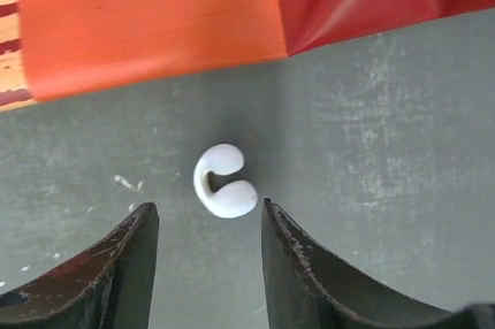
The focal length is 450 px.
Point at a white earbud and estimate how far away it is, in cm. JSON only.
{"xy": [235, 199], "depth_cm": 17.2}
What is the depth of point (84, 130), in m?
0.178
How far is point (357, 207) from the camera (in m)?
0.176
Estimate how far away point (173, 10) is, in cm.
15.3
